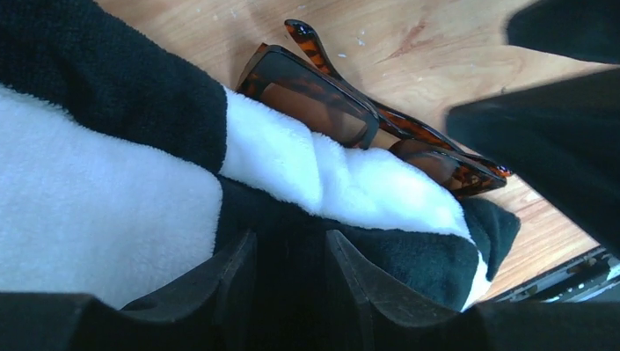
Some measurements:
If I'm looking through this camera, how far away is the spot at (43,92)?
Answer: 3.9 inches
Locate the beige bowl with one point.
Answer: can't see any beige bowl
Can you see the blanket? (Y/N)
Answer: Y
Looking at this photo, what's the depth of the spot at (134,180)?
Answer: 4.2 inches
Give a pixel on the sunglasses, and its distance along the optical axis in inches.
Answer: (326,106), 6.6 inches
